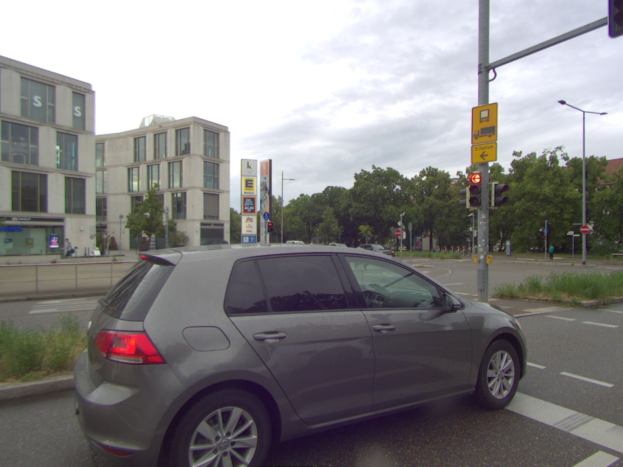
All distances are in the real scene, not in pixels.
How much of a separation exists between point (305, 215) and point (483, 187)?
99.5 feet

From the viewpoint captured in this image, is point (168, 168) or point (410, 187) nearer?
point (168, 168)

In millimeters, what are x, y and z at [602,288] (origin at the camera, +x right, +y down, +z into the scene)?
(8070, 1478, 10975)

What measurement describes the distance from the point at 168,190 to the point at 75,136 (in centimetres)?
1457

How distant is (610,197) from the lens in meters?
43.1

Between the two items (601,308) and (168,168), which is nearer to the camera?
(601,308)

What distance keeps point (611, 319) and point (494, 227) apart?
193ft

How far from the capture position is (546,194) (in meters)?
48.7

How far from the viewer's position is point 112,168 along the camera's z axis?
54.8 m

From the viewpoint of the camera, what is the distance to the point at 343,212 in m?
67.0

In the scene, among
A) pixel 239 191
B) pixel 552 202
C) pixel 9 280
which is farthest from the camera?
pixel 552 202

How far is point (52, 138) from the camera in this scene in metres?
34.3

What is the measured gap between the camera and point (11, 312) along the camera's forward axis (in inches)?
339

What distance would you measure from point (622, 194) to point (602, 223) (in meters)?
8.75

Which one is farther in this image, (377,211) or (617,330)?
(377,211)

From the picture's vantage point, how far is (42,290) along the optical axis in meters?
11.9

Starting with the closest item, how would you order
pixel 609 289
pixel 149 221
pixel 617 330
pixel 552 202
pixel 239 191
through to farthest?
pixel 617 330 → pixel 609 289 → pixel 149 221 → pixel 239 191 → pixel 552 202

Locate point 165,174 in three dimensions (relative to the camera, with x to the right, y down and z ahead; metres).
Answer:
(-19.26, -7.46, 49.96)

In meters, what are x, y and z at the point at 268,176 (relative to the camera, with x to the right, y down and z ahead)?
(-4.46, -5.58, 39.28)

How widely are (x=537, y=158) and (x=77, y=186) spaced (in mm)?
53149

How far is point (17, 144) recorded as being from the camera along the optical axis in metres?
40.0

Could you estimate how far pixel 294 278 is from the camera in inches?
138

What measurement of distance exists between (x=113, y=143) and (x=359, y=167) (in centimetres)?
3802
